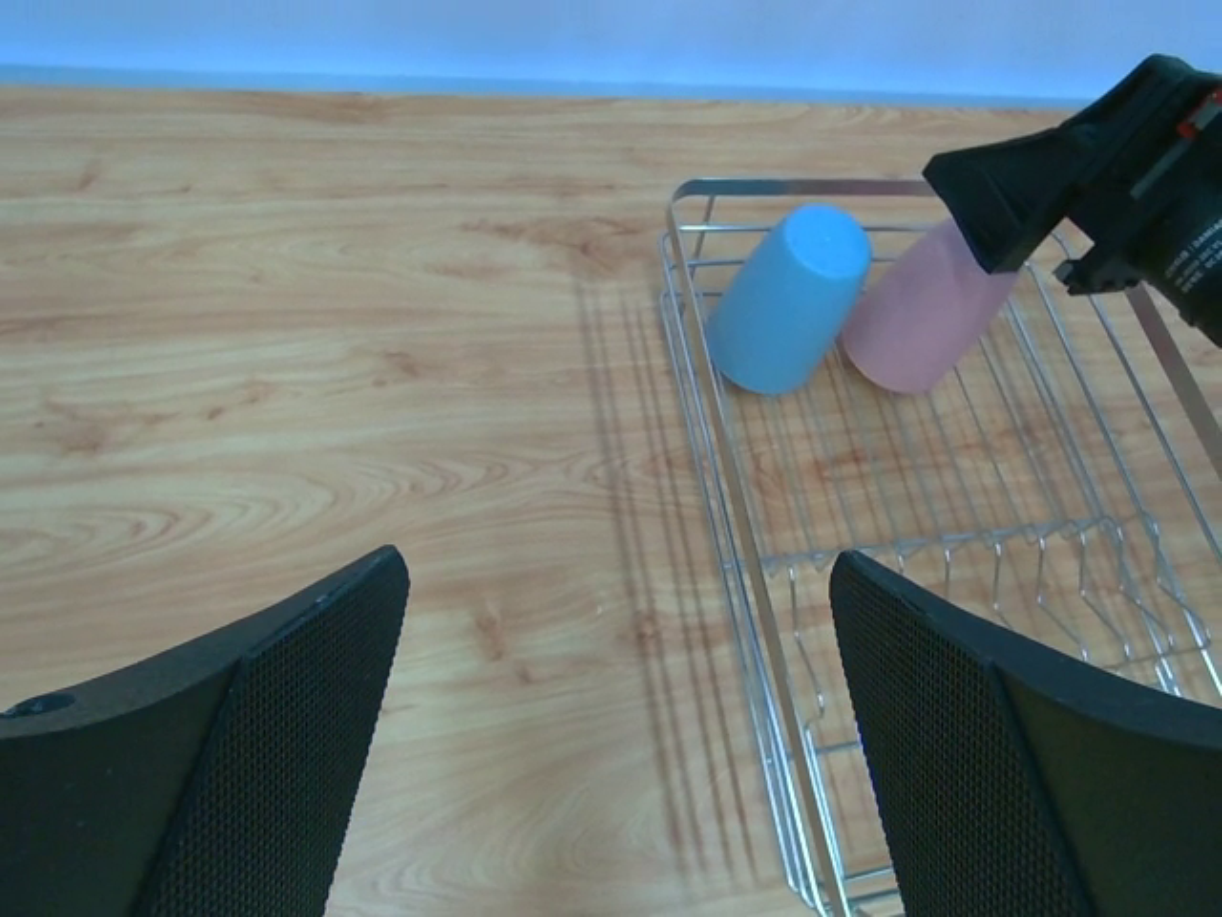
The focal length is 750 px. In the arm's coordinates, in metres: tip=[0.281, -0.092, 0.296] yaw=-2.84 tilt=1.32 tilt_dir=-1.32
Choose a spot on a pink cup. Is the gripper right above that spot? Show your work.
Pink cup: pixel (930, 306)
Spot straight below the gripper: (531, 727)
Gap right in the picture: about 0.213 m
Gap up in the picture: about 0.227 m
Picture right, in the arm's axes = (cos(yaw), sin(yaw)) = (cos(-2.84), sin(-2.84)) = (-0.955, -0.297)
Picture up, in the arm's axes = (-sin(yaw), cos(yaw)) = (0.297, -0.955)
Move = gap right * picture right + gap up * picture up = 0.213 * (-0.955, -0.297) + 0.227 * (0.297, -0.955) = (-0.136, -0.280) m
New position = tip + move = (0.281, -0.092) + (-0.136, -0.280) = (0.145, -0.372) m
Distance to move = sqrt((-0.136)^2 + (-0.280)^2) = 0.311 m
Lined up (within 0.02 m)? 0.311 >= 0.02, so no
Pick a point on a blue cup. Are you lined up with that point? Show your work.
Blue cup: pixel (783, 310)
Spot straight below the gripper: (531, 727)
Gap right in the picture: about 0.123 m
Gap up in the picture: about 0.215 m
Picture right, in the arm's axes = (cos(yaw), sin(yaw)) = (cos(-2.84), sin(-2.84)) = (-0.955, -0.297)
Picture up, in the arm's axes = (-sin(yaw), cos(yaw)) = (0.297, -0.955)
Move = gap right * picture right + gap up * picture up = 0.123 * (-0.955, -0.297) + 0.215 * (0.297, -0.955) = (-0.054, -0.242) m
New position = tip + move = (0.281, -0.092) + (-0.054, -0.242) = (0.227, -0.334) m
Distance to move = sqrt((-0.054)^2 + (-0.242)^2) = 0.248 m
Lined up (within 0.02 m)? 0.248 >= 0.02, so no
